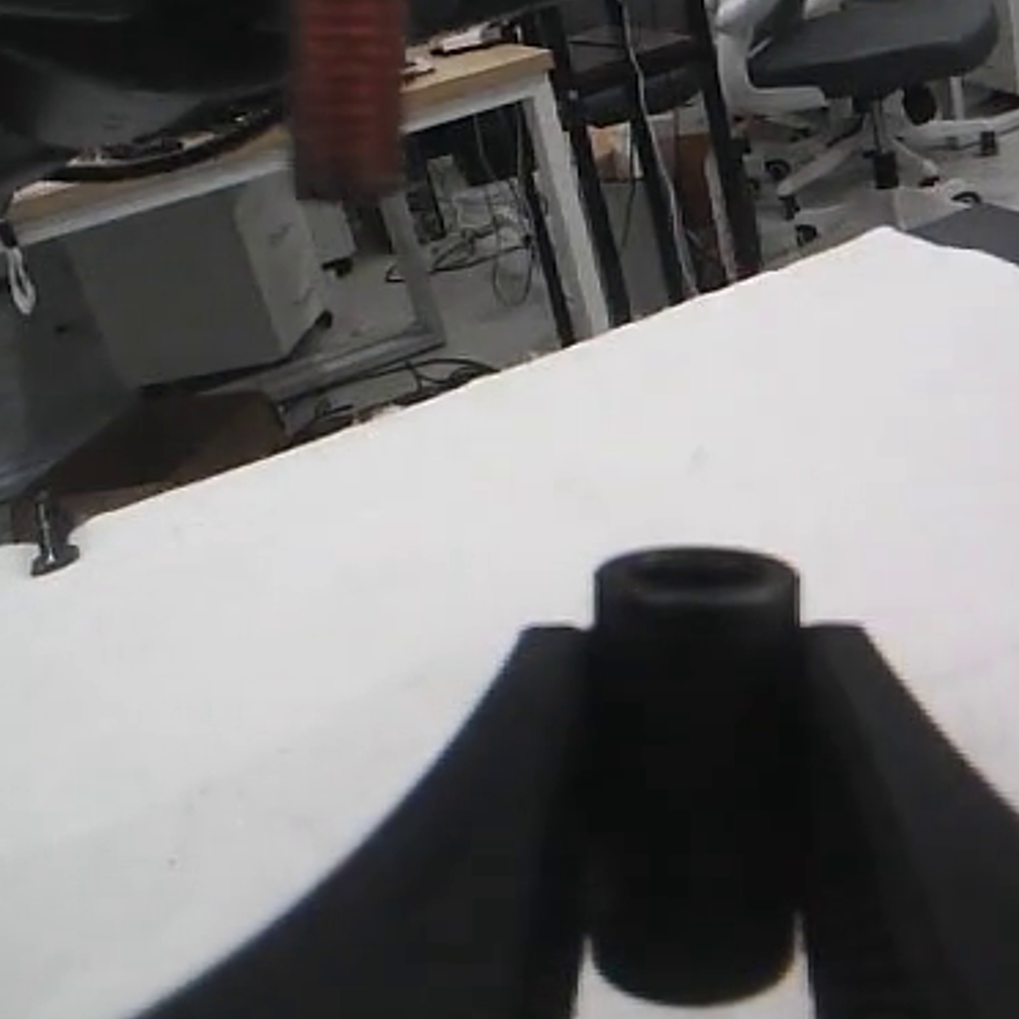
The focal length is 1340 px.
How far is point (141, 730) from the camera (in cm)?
51.3
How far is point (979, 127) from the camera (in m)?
3.439
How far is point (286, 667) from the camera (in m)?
0.530
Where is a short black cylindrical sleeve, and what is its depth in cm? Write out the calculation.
Pixel: (694, 776)
Endpoints: (697, 546), (697, 1006)
Span in pixels = 1006 - 546 = 460 px
Real span ≈ 3.5 cm
Depth = focal length × real span / span in pixels = 1340 × 3.5 / 460 = 10.2 cm
